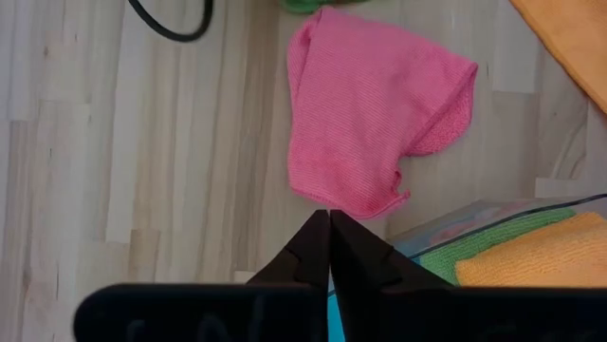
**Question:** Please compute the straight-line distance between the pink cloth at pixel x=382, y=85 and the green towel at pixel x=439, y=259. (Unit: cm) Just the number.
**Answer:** 13.7

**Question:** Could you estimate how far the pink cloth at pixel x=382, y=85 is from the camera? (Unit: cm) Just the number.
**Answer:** 24.6

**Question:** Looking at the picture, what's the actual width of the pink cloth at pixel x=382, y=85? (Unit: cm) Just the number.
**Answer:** 14.4

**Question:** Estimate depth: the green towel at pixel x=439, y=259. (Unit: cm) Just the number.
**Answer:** 19.8

